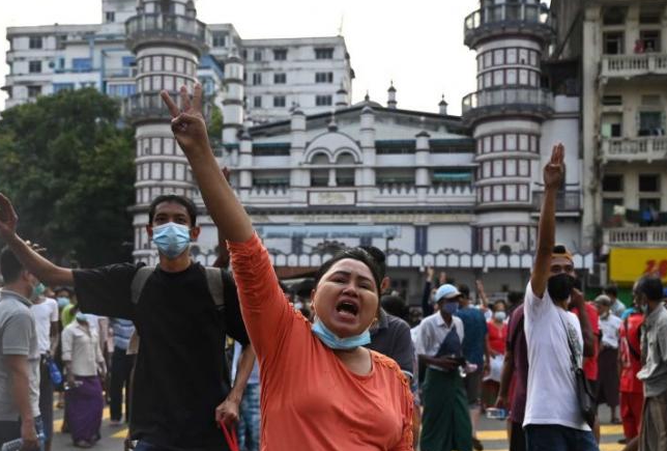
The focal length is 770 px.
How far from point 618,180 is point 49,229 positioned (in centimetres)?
2613

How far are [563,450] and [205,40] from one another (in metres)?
36.4

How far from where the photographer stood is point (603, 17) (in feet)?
105

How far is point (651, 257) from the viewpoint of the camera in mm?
29211

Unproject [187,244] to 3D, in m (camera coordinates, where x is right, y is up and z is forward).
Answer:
(-0.70, -0.09, 3.70)

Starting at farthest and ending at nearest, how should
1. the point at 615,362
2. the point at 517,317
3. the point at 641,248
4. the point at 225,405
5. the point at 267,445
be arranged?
the point at 641,248 → the point at 615,362 → the point at 517,317 → the point at 225,405 → the point at 267,445

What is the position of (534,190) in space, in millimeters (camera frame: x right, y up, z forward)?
(8925, 1560, 33704)

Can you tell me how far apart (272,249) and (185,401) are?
3242 cm

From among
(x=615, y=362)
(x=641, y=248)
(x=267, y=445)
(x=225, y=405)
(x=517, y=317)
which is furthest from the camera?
(x=641, y=248)

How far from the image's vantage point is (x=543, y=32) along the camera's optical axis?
33549mm

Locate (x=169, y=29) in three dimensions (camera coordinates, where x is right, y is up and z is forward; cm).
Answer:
(-791, 944, 3695)

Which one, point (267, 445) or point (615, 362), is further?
point (615, 362)

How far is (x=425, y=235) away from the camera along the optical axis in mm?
35206

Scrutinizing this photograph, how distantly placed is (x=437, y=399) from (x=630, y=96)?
27970mm

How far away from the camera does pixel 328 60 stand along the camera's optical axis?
212 feet

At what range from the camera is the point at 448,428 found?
7.20 meters

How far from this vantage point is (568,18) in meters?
38.4

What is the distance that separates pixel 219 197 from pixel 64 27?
232ft

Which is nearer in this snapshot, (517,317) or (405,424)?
(405,424)

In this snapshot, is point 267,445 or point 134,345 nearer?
point 267,445

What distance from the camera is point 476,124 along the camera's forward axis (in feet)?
114

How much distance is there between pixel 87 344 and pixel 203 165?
750 cm

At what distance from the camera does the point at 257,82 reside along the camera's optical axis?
6575 centimetres
